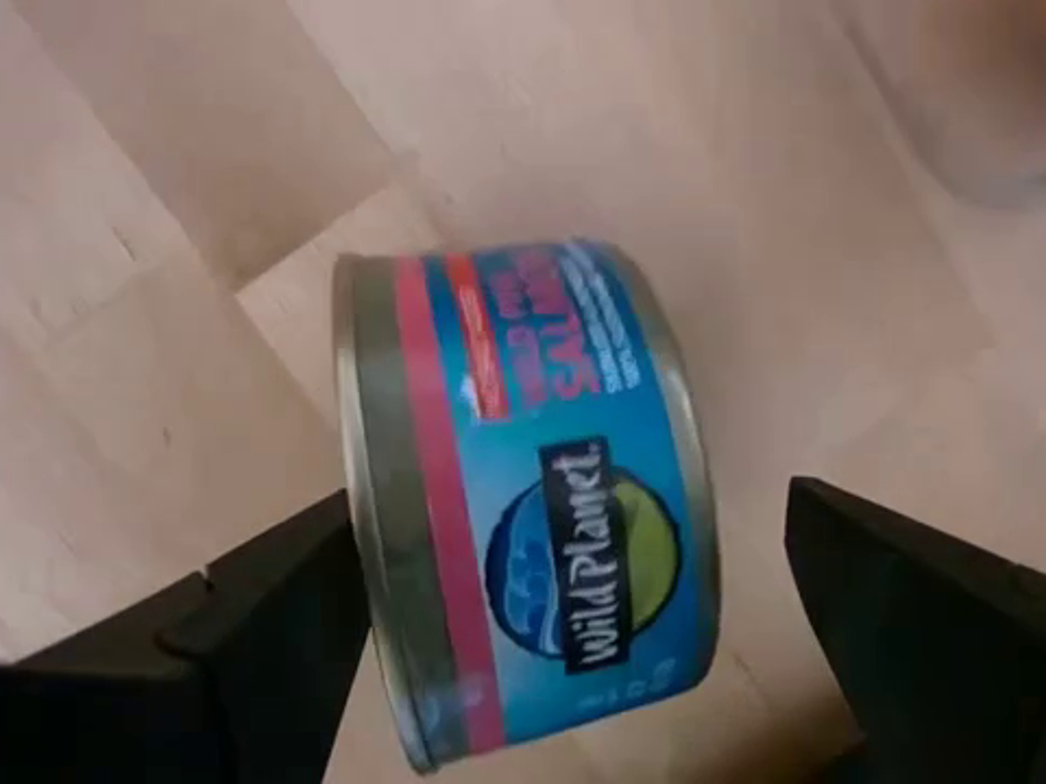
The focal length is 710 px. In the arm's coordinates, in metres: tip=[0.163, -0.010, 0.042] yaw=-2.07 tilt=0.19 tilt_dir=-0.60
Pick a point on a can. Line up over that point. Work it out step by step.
Can: at (524, 493)
Spot straight below the gripper: (594, 508)
Gap right in the image ≈ -0.012 m
Gap up in the image ≈ 0.011 m
Image right, in the arm's axes = (cos(yaw), sin(yaw)) = (cos(-2.07), sin(-2.07)) = (-0.479, -0.878)
Image up, in the arm's axes = (-sin(yaw), cos(yaw)) = (0.878, -0.479)
Move = gap right × image right + gap up × image up = -0.012 × (-0.479, -0.878) + 0.011 × (0.878, -0.479) = (0.015, 0.005) m
Goal = tip + move = (0.163, -0.010) + (0.015, 0.005) = (0.178, -0.005) m
Length of the move = √(0.015² + 0.005²) = 0.016 m
Already lined up (within 0.02 m)? 0.016 < 0.02, so yes
